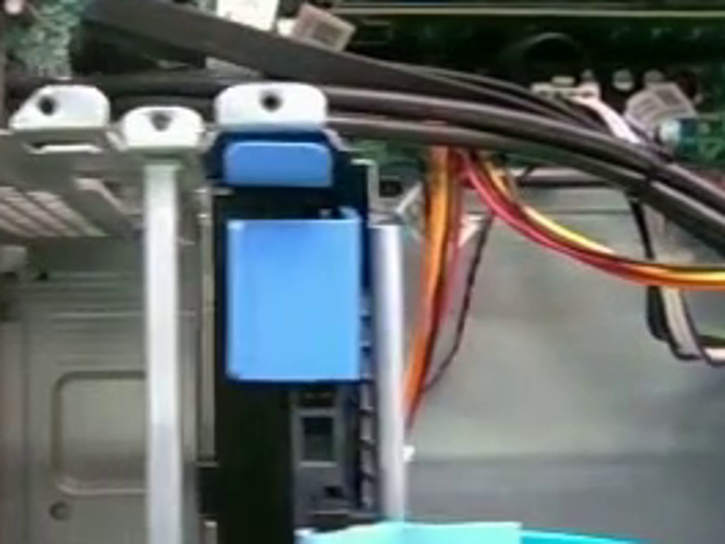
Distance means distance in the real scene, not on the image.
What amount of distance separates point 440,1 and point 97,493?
0.575ft

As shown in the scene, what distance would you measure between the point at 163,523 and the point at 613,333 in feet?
0.661

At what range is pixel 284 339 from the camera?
174 mm

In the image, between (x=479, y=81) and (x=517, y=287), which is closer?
(x=479, y=81)

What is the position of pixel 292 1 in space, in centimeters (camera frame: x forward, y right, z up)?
(31.1, -2.0, 7.7)

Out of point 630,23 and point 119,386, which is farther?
point 119,386

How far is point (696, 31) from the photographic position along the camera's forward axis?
0.308 m

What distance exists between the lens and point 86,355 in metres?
0.321

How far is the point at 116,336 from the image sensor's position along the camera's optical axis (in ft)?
1.056

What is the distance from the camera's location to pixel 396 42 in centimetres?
30.7

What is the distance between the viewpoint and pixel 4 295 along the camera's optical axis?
0.320m

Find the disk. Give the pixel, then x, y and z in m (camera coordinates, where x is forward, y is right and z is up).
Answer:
[289,287], at (0.175, -0.012, -0.002)

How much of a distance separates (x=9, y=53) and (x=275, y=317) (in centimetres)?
17.8

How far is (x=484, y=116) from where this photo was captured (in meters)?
0.256

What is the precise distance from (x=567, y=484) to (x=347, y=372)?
17.9 cm

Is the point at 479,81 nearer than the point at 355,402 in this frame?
No

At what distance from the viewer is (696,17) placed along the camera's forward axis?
0.961 feet

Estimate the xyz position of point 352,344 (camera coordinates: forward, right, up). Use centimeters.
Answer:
(17.6, -0.2, -1.2)
